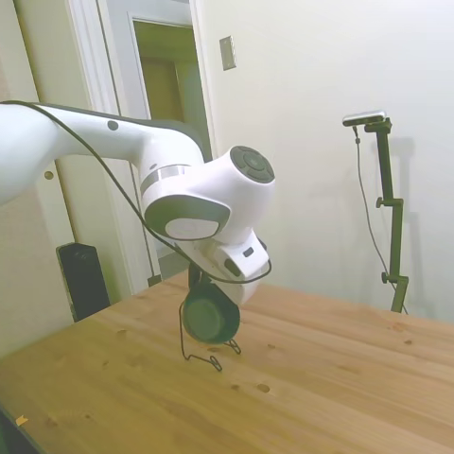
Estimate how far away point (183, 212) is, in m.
0.462
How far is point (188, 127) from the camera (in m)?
0.544
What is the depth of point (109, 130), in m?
0.486
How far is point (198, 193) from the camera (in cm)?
46.9
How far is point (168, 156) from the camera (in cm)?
49.3
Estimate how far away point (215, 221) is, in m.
0.488
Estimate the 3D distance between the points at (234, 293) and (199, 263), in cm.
8.4
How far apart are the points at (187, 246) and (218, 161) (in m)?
0.221
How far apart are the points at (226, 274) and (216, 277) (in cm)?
2.7
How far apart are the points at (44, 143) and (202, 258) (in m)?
0.312
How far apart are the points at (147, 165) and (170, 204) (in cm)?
8.1
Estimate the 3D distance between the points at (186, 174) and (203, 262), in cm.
21.5
